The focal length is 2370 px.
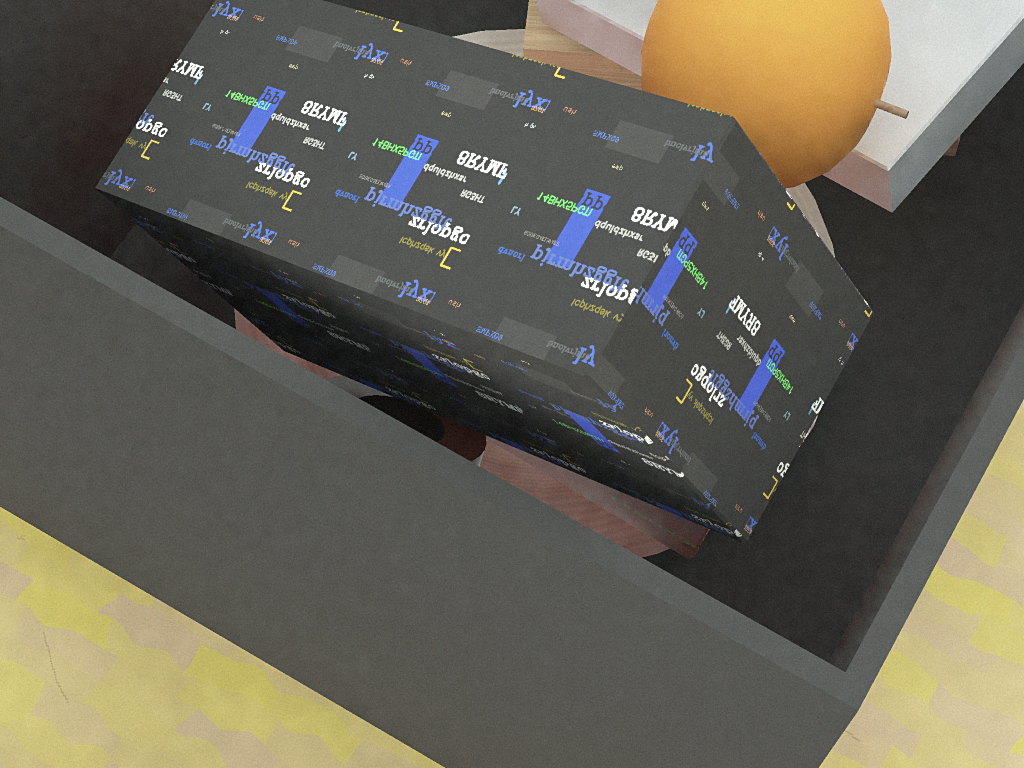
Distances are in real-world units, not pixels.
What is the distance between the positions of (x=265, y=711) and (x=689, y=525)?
0.16 m

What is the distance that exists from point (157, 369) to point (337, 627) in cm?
12.8

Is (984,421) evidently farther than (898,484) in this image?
No

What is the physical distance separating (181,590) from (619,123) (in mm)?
275

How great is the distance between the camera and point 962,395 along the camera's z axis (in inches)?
33.02

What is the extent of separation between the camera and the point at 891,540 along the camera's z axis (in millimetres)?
812

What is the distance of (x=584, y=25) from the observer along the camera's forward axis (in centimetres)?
78.8

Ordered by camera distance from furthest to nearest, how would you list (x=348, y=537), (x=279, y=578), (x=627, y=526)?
(x=627, y=526)
(x=279, y=578)
(x=348, y=537)

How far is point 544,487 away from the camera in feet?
2.63

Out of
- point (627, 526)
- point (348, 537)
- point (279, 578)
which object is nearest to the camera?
point (348, 537)

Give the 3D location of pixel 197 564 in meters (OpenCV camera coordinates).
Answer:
(-0.097, 0.056, 0.731)

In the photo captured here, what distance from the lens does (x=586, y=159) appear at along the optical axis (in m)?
0.56

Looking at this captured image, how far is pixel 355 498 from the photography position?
0.61 metres

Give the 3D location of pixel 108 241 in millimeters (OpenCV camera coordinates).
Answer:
(-141, -50, 825)

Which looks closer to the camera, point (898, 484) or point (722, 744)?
point (722, 744)

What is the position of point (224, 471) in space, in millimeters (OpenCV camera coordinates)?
(-79, 24, 651)

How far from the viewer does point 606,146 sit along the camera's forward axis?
0.56 meters

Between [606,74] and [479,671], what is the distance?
24.1 cm

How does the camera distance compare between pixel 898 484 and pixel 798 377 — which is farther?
pixel 898 484

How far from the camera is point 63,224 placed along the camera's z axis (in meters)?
0.78

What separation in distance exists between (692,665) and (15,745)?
271mm

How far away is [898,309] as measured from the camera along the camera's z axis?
33.53 inches

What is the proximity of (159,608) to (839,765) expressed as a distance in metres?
0.23
